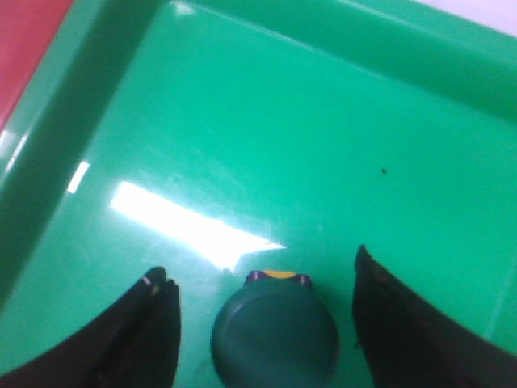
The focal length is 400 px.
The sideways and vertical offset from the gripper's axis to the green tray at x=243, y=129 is 1.0 cm to the left and 2.4 cm up.
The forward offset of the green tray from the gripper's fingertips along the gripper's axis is 10.9 cm.
